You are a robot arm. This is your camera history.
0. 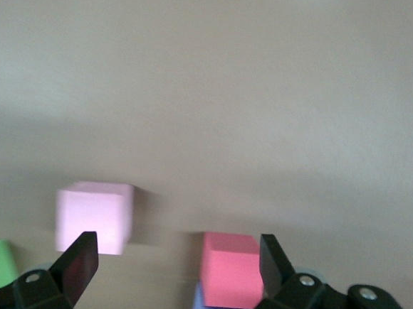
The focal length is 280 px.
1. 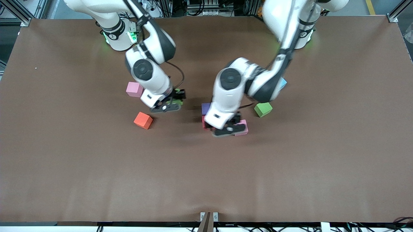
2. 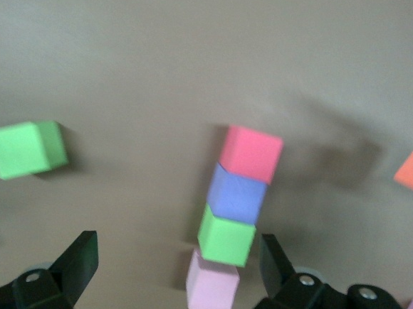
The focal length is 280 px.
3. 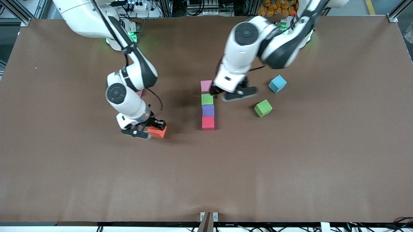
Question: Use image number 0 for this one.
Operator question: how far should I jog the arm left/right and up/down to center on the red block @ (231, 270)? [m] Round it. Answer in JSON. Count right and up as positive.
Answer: {"right_m": 0.05, "up_m": -0.08}

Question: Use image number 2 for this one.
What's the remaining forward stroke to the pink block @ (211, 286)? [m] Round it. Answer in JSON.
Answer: {"result_m": 0.19}

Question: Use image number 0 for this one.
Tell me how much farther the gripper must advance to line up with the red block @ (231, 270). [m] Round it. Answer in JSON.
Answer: {"result_m": 0.11}

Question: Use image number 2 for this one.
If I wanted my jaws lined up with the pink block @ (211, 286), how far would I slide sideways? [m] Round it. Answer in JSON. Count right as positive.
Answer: {"right_m": 0.03}

